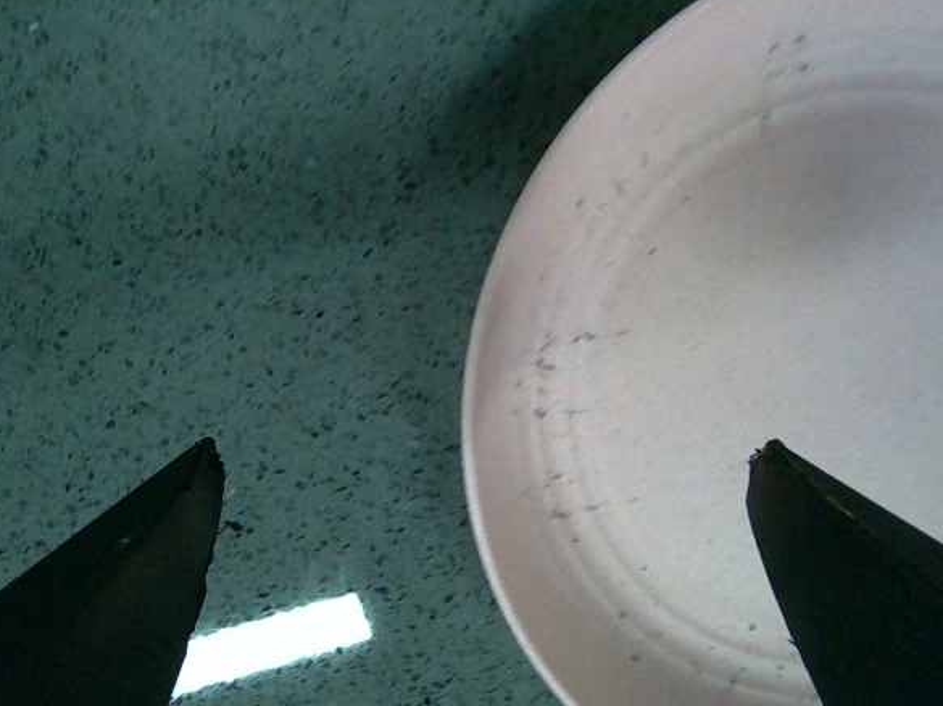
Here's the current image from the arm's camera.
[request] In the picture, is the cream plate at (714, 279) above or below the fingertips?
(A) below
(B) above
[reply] (B)
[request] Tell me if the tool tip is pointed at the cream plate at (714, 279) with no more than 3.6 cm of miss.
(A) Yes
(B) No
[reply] (B)
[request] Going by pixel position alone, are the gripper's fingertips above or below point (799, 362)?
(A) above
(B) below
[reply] (B)
